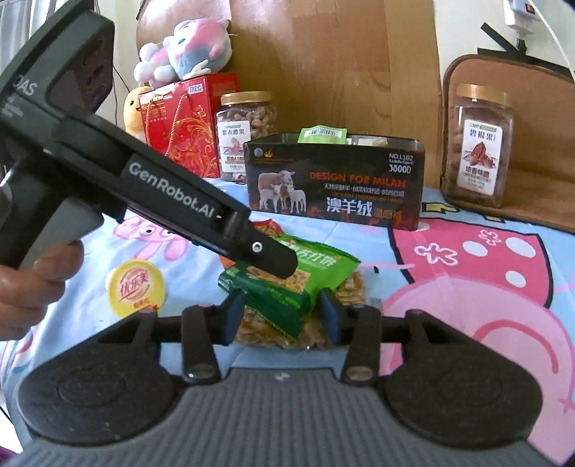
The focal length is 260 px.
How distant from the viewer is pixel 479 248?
208 millimetres

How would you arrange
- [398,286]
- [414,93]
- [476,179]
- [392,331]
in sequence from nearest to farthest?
1. [392,331]
2. [398,286]
3. [476,179]
4. [414,93]

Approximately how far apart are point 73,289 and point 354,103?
50.1 cm

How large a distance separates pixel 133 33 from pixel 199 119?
520 mm

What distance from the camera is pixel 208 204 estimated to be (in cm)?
9.2

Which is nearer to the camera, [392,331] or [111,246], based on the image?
[392,331]

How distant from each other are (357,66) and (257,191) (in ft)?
0.996

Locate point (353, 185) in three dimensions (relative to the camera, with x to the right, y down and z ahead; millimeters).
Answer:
(74, -45, 260)

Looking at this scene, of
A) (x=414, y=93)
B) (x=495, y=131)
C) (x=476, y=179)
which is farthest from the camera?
(x=414, y=93)

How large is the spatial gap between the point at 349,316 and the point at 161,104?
0.531m

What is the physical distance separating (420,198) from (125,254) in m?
0.312

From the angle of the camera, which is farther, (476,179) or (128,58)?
(128,58)

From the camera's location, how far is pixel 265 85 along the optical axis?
0.489m

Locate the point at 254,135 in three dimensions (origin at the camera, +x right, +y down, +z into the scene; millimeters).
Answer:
(-41, -151, 405)

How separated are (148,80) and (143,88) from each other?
0.067 m

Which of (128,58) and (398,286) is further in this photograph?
(128,58)

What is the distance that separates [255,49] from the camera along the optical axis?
17.97 inches

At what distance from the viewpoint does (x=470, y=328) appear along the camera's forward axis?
13.3 cm

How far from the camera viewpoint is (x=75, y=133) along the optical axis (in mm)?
64

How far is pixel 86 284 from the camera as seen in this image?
209 mm

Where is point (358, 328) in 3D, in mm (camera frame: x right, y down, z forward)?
(25, 31, 78)

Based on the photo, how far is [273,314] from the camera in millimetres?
125

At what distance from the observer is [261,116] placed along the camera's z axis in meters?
0.402
